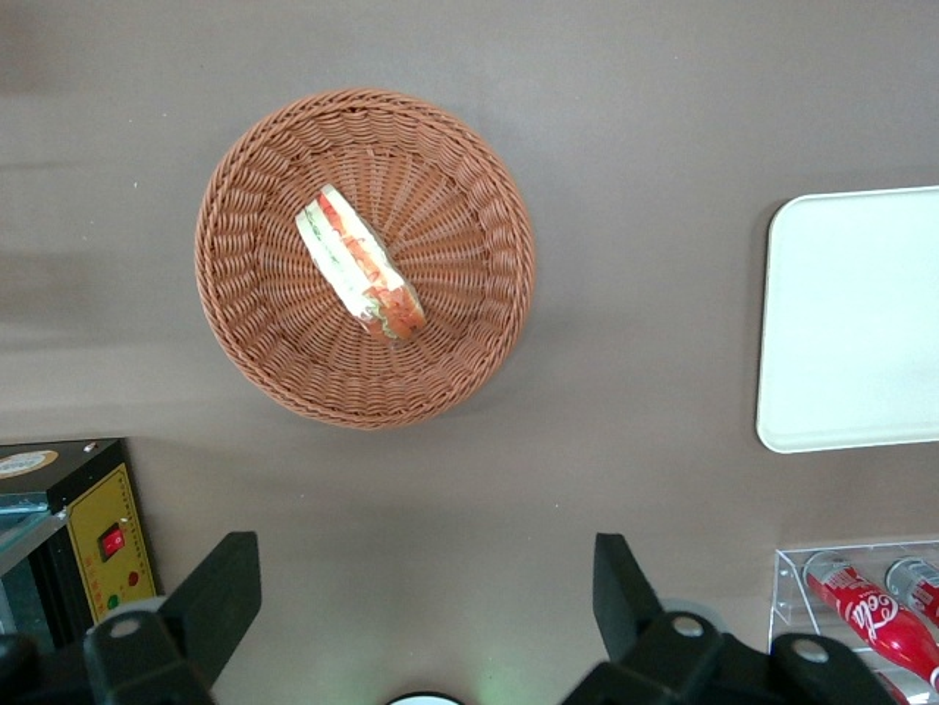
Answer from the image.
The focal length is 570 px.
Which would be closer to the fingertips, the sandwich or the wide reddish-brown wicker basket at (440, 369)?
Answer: The sandwich
